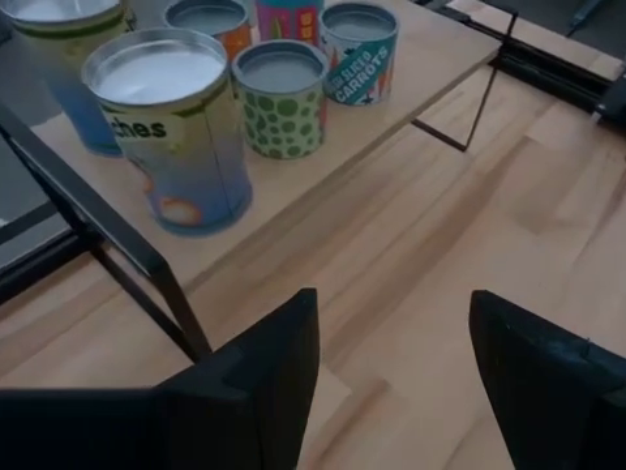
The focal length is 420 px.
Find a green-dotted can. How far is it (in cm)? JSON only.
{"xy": [279, 67], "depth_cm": 28.6}
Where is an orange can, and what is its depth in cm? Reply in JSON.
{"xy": [217, 18], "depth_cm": 32.2}
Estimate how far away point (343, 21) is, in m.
0.336
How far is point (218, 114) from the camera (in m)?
0.214
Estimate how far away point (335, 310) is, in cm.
40.7
